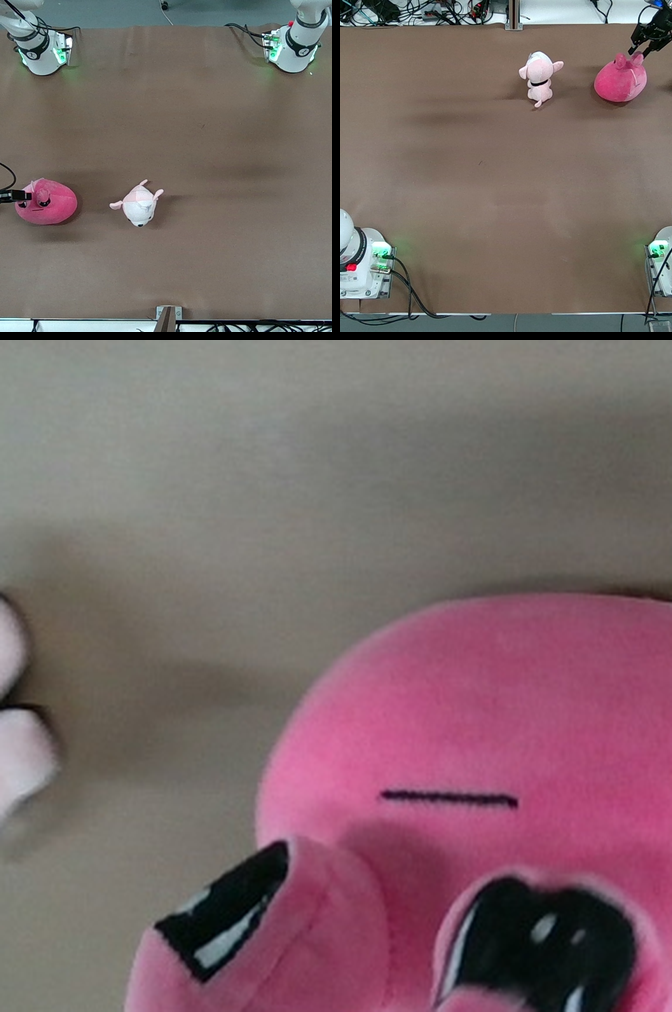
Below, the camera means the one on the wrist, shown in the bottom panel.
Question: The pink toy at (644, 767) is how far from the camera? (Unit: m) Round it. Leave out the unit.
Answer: 0.19

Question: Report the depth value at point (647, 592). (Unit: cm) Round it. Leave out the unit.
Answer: 29

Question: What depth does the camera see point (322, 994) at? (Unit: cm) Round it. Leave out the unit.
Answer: 18

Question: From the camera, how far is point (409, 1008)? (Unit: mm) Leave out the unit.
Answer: 196

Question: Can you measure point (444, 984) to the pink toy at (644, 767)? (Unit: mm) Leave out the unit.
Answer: 70

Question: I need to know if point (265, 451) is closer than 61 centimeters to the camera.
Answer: yes

